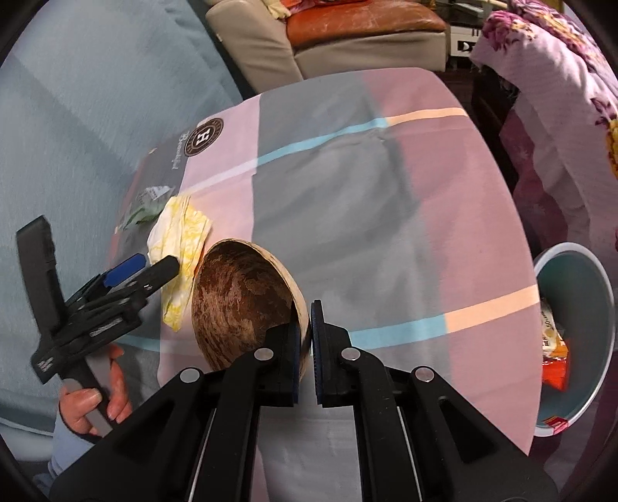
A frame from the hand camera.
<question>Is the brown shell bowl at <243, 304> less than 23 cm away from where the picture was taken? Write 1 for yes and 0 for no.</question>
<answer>1</answer>
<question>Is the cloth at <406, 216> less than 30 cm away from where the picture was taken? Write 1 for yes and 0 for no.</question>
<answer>1</answer>
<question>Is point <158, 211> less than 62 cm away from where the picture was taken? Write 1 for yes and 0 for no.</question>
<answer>1</answer>
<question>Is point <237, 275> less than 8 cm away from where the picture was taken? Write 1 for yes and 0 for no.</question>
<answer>0</answer>
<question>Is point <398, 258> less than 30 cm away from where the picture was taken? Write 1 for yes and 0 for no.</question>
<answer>1</answer>
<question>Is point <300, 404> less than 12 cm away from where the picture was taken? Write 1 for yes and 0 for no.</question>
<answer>0</answer>
